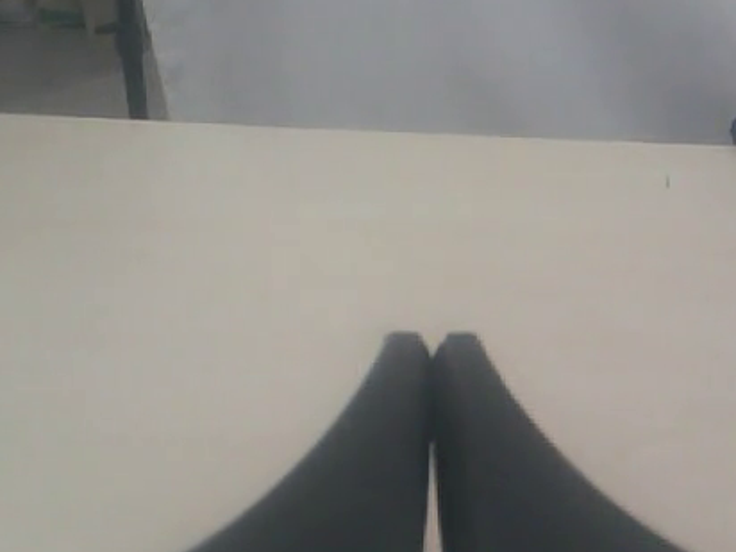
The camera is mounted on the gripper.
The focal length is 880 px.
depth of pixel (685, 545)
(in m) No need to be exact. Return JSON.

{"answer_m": 0.35}

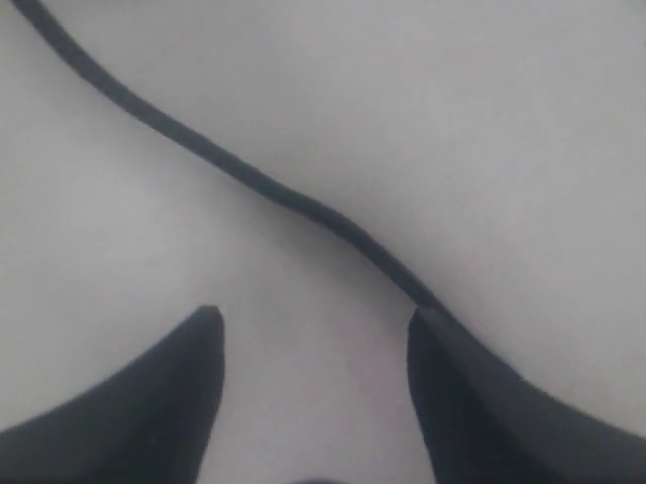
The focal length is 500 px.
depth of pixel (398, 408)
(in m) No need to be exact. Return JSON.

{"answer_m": 0.18}

